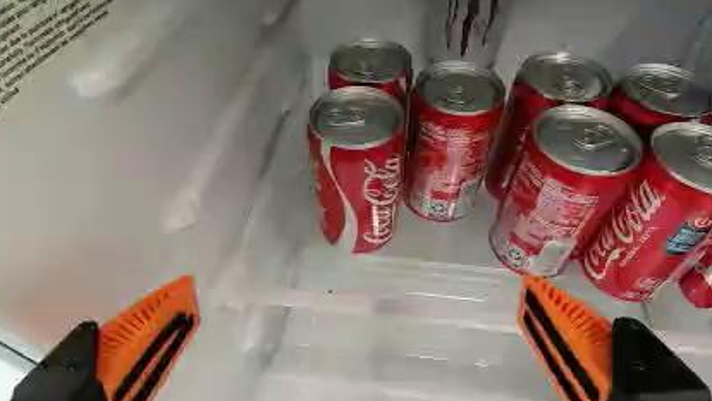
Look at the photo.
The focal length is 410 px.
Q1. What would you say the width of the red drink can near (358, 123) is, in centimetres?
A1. 5.2cm

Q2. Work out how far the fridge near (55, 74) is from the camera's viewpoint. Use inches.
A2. 5.4in

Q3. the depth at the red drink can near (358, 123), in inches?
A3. 8.9in

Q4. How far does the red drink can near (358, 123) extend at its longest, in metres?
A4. 0.109m

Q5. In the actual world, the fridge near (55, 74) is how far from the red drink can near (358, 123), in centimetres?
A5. 13.6cm

